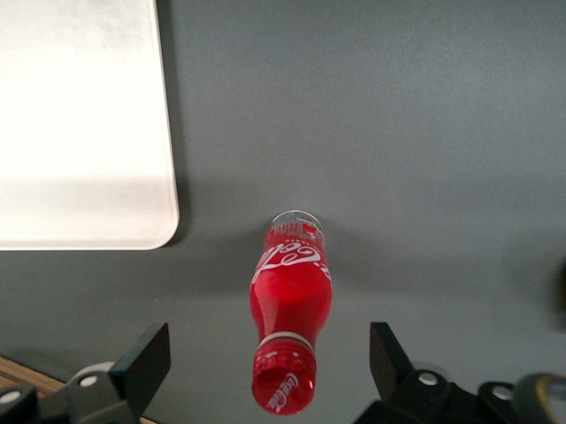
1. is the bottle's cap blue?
No, the cap is red.
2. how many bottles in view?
Just one.
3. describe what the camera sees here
A red Coca-Cola bottle on a grey surface, with part of a white tray-like object at the upper left and black gripper fingers at the bottom.
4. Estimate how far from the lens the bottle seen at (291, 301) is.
about 17.1 cm
